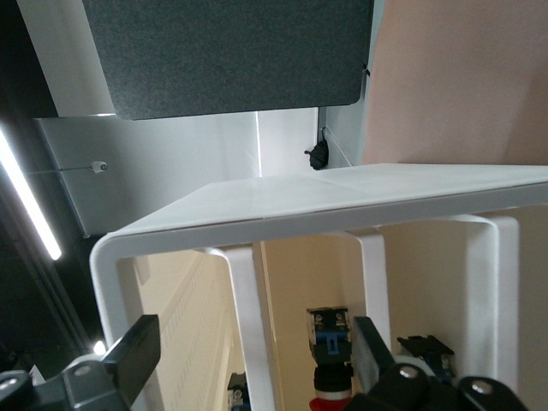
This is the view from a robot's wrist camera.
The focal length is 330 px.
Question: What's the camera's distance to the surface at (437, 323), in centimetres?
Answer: Roughly 25.2 cm

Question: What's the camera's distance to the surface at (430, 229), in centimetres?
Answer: Roughly 23.6 cm

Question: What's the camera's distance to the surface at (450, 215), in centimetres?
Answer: Roughly 16.4 cm

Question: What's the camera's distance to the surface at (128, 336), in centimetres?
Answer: Roughly 12.9 cm

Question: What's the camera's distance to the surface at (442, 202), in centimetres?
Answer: Roughly 16.1 cm

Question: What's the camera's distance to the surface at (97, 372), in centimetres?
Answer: Roughly 10.6 cm

